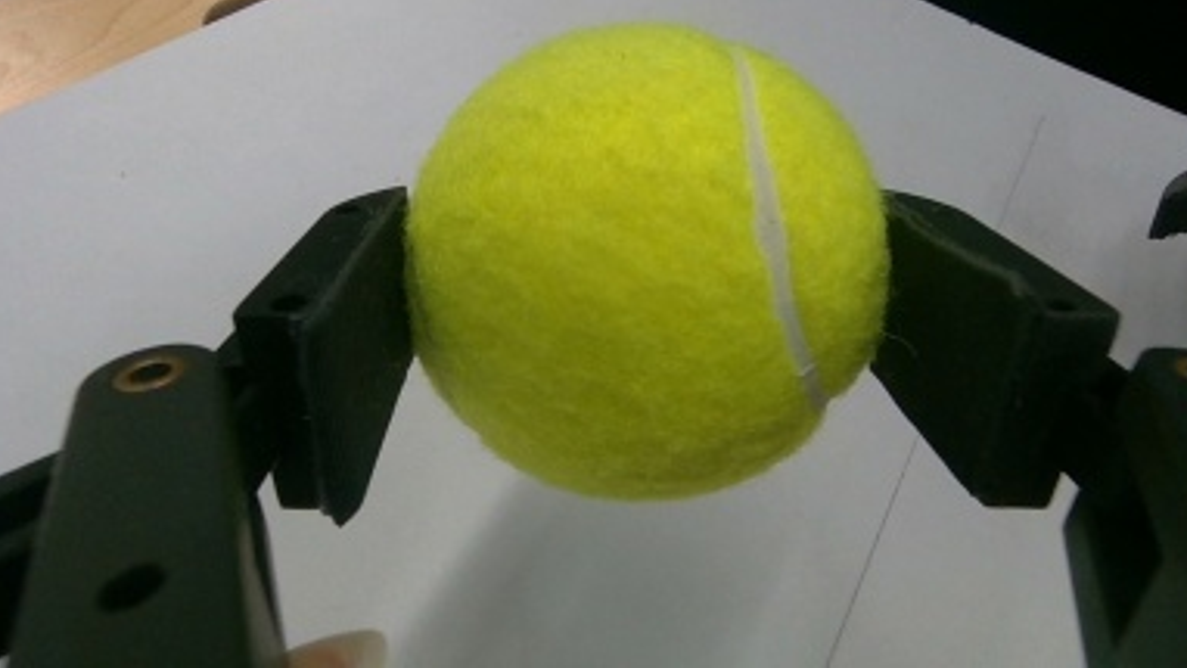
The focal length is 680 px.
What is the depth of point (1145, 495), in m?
0.063
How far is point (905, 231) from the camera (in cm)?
9.7
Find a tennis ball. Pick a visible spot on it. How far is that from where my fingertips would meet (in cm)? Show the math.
Where the fingertips would meet: at (623, 266), depth: about 10.8 cm
Tennis ball: at (644, 228), depth: about 7.9 cm
Forward = object depth - fingertip depth = 7.9 - 10.8 = -2.9 cm
Right of the fingertips: about 0.1 cm
Down from the fingertips: about -0.3 cm
Straight-line distance = sqrt(forward^2 + right^2 + down^2) = sqrt((-2.9)^2 + 0.1^2 + (-0.3)^2) = 2.9 cm
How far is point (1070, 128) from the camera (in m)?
0.323
